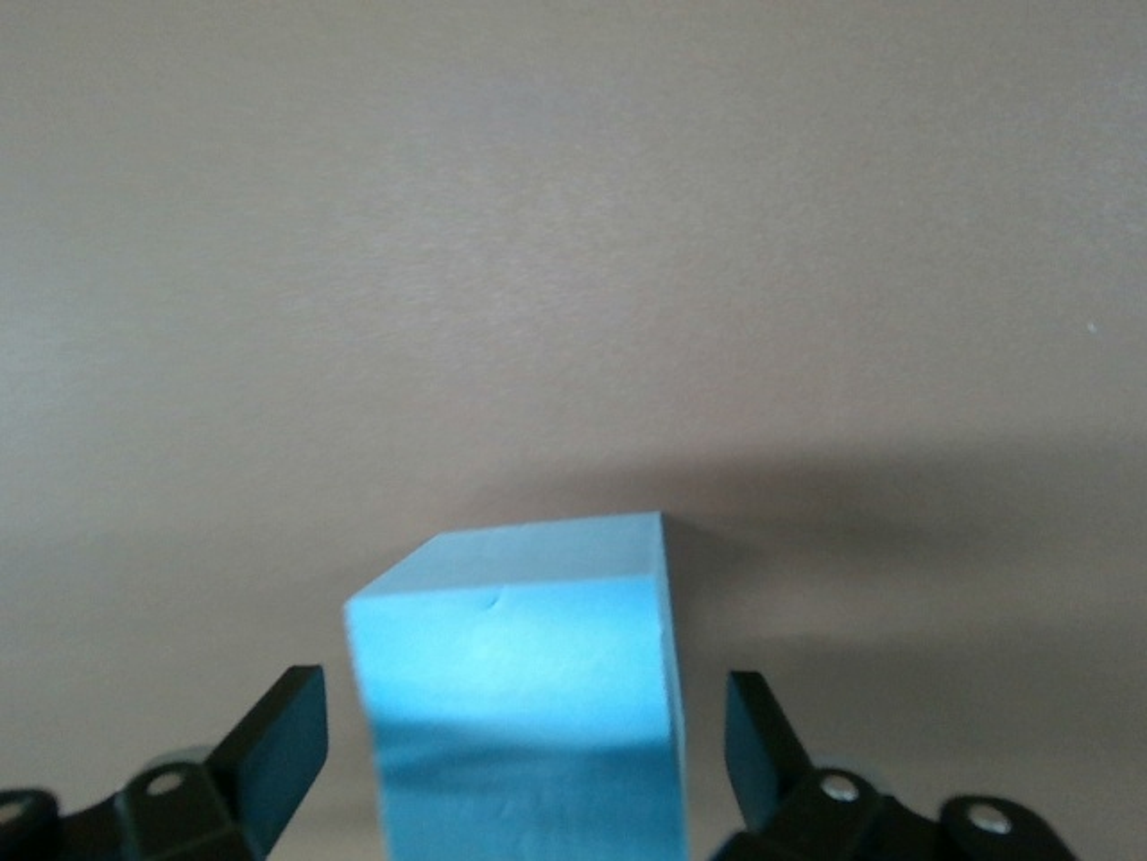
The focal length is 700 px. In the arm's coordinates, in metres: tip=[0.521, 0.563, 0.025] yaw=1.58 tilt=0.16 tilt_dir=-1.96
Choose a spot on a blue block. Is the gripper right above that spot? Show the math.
Blue block: pixel (520, 682)
Going straight down, the gripper lands at: (532, 685)
Offset right in the image ≈ 0.005 m
Offset up in the image ≈ 0.016 m
Image right, in the arm's axes = (cos(yaw), sin(yaw)) = (cos(1.58), sin(1.58)) = (-0.009, 1.000)
Image up, in the arm's axes = (-sin(yaw), cos(yaw)) = (-1.000, -0.009)
Move = offset right * image right + offset up * image up = 0.005 * (-0.009, 1.000) + 0.016 * (-1.000, -0.009) = (-0.016, 0.005) m
Goal = tip + move = (0.521, 0.563) + (-0.016, 0.005) = (0.505, 0.568) m
Distance to move = sqrt((-0.016)^2 + 0.005^2) = 0.017 m
Lined up (within 0.02 m)? 0.017 < 0.02, so yes
